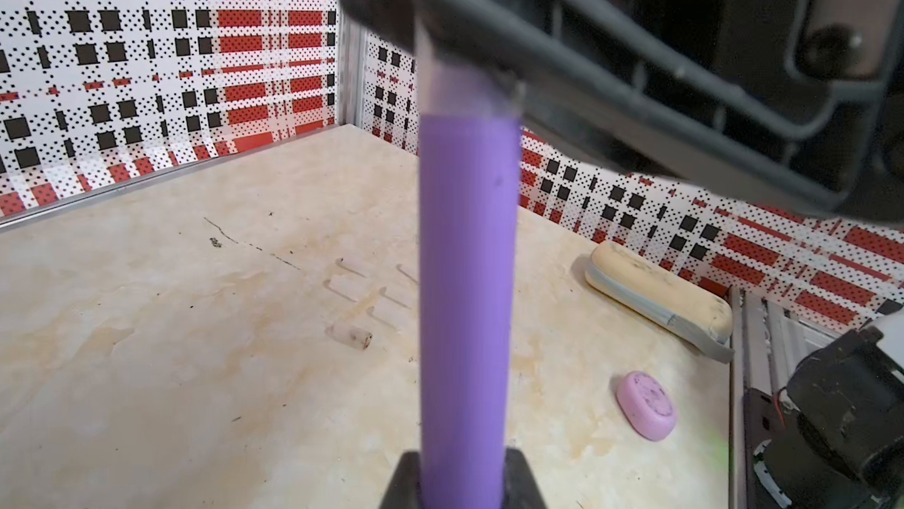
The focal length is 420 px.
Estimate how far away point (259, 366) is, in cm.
36.5
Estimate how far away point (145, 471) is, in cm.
28.6
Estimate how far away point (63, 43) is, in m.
0.460
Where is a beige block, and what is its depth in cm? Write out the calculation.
Position in the image: (659, 294)
Endpoints: (651, 321), (678, 276)
Apparent span = √((678 - 651)² + (321 - 276)²) = 52 px
Physical span ≈ 6.4 cm
Distance = focal length · physical span / apparent span = 420 · 6.4 / 52 = 51.7 cm
